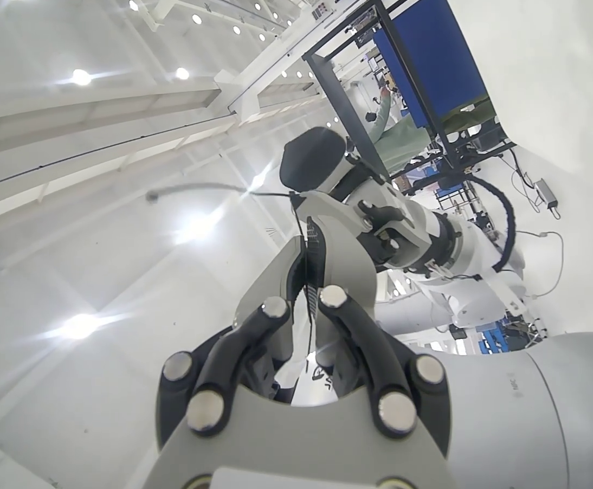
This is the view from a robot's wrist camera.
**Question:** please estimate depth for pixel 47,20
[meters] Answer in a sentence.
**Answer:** Pixel 47,20 has a depth from the camera of 2.726 m.

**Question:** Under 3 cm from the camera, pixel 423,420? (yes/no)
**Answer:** no

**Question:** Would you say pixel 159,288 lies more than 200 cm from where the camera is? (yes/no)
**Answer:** yes

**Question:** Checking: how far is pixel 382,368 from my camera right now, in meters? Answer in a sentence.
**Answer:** From where the picture was taken, pixel 382,368 is about 0.068 m away.

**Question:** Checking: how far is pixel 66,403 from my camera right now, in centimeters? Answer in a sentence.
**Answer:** The distance between the lens and pixel 66,403 is 301.9 cm.

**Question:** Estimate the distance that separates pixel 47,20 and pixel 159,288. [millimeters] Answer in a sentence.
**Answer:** The distance from pixel 47,20 to pixel 159,288 is 3686 mm.

